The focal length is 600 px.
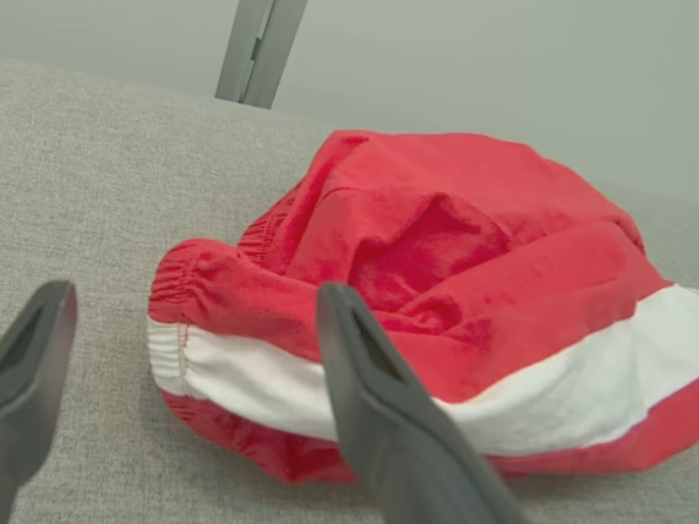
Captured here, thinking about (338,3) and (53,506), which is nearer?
(53,506)

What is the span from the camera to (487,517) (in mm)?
69

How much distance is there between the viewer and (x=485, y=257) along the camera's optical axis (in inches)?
9.32

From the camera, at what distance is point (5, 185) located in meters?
0.25

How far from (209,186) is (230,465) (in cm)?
16.6

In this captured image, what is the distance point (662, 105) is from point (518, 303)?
0.84 metres

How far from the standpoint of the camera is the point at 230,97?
74.8 centimetres

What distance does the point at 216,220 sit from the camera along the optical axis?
0.29 meters

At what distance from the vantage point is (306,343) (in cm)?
16.1

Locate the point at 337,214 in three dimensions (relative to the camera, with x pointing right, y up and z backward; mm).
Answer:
(-4, 17, -216)

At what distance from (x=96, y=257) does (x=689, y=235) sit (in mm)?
464

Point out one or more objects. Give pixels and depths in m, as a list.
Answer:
- waistband (208, 295): 0.162 m

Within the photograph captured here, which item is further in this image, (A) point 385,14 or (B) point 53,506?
(A) point 385,14

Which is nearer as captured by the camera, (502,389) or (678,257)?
(502,389)

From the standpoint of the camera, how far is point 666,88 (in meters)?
0.94

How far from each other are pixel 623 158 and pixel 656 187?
92mm

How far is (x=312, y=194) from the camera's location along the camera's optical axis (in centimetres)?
25.1

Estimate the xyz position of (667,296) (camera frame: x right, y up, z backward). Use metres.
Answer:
(0.129, -0.015, -0.291)
